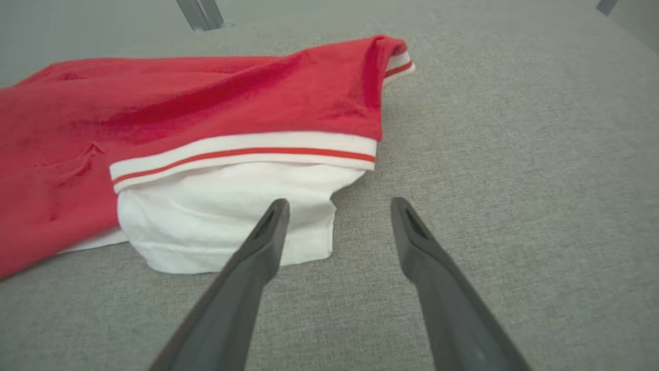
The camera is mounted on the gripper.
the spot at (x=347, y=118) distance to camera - 14.0 cm
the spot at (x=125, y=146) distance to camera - 16.7 cm
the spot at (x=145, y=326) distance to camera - 14.1 cm
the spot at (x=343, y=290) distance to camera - 14.0 cm
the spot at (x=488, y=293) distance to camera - 13.4 cm
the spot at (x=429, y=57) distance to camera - 22.9 cm
